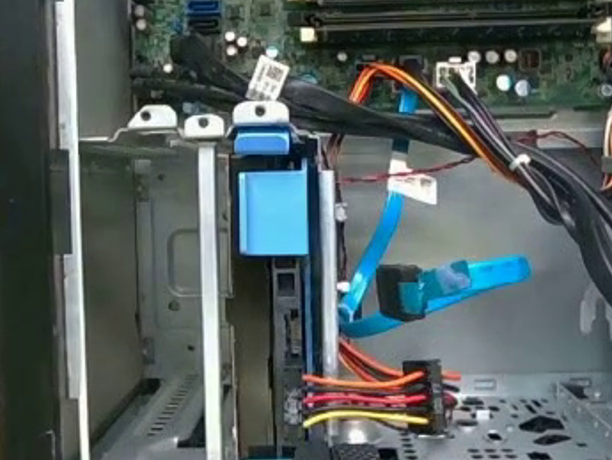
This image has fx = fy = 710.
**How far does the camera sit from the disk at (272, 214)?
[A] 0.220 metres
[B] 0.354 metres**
A

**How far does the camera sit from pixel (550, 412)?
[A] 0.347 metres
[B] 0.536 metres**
A

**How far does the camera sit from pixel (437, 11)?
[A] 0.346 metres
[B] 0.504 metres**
A

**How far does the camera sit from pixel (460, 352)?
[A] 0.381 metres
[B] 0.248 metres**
A

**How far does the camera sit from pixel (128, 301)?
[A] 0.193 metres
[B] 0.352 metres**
B

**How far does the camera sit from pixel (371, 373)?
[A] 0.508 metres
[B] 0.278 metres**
B

